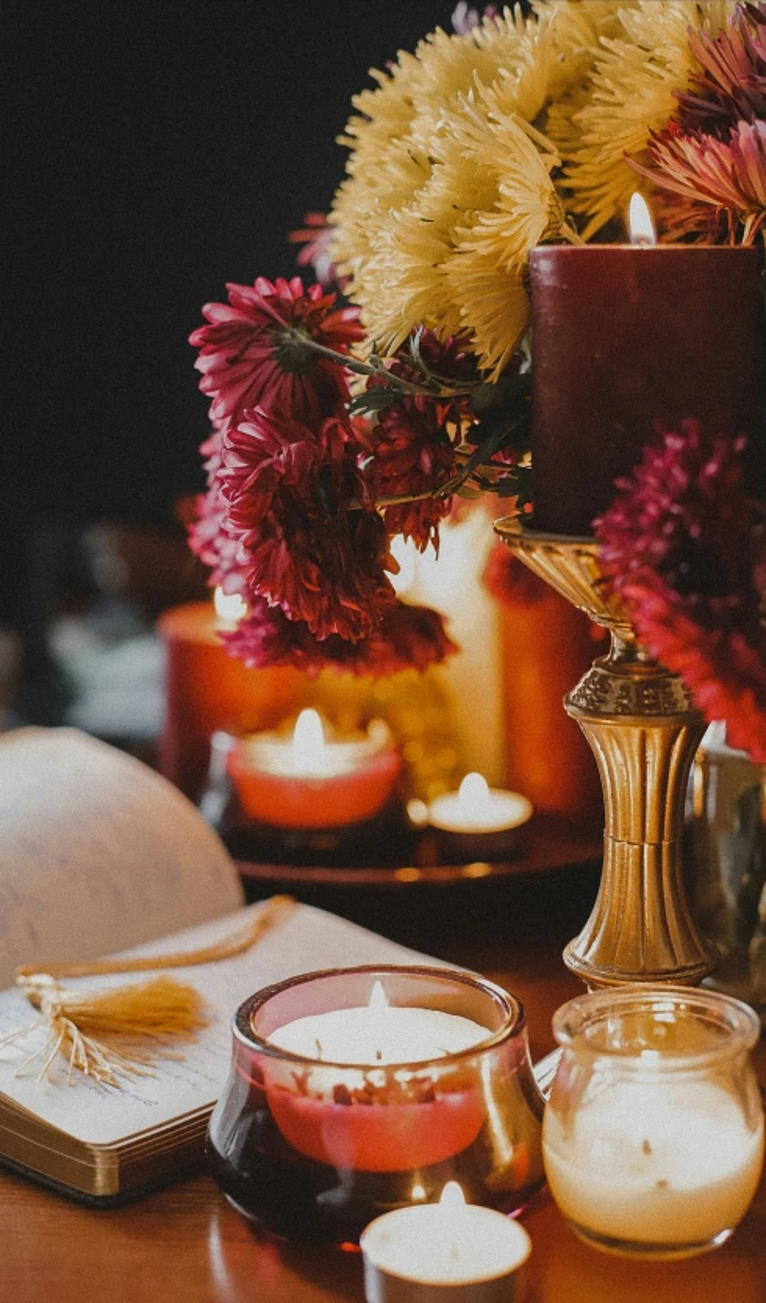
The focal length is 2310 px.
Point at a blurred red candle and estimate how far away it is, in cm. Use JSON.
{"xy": [211, 691], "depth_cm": 93.7}
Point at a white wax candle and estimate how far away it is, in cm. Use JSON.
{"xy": [379, 1035], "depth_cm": 61.6}
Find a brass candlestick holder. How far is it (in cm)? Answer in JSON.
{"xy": [632, 780], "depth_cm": 63.6}
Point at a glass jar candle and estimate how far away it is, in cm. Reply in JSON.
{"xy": [374, 1100], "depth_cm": 57.5}
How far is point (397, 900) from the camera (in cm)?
81.3
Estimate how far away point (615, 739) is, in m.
0.63
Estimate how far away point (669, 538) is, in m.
0.54
